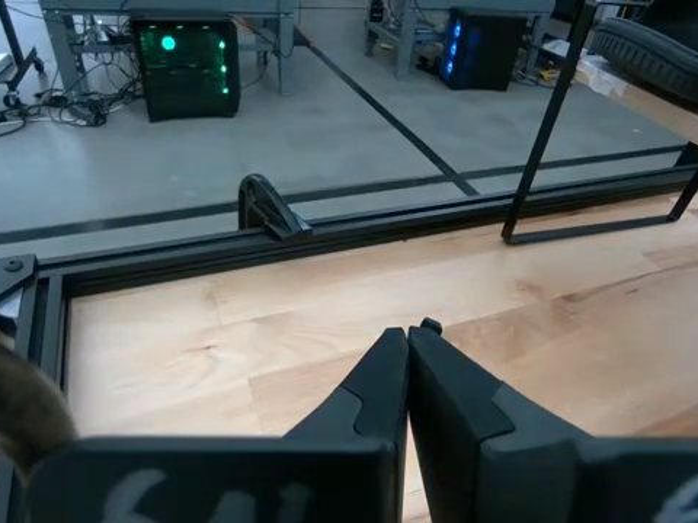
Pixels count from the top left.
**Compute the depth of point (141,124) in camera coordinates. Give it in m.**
Looks like 2.442 m.

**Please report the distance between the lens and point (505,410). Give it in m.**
I'd estimate 0.065 m.

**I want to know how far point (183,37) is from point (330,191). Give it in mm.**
I get 1054 mm.

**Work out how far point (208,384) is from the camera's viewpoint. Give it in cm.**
Depth: 25.9 cm.

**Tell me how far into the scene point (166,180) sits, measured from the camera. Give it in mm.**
Maybe 2039 mm.

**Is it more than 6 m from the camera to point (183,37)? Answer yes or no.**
no

